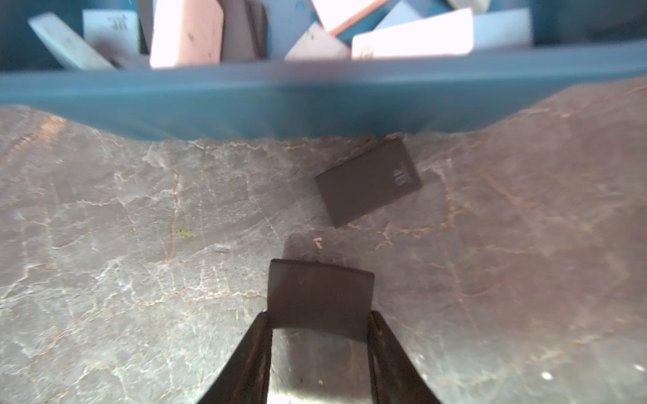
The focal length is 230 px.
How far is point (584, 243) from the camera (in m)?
0.104
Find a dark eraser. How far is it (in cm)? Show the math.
Position in the image: (378, 177)
Endpoints: (324, 202), (411, 161)
Size in the image = √((411 − 324)² + (202 − 161)²) = 96 px
True size ≈ 4.4 cm
Depth = focal length × true size ÷ size in the image = 230 × 4.4 ÷ 96 = 10.5 cm
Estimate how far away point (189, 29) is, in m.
0.080
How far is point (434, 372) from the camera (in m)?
0.102
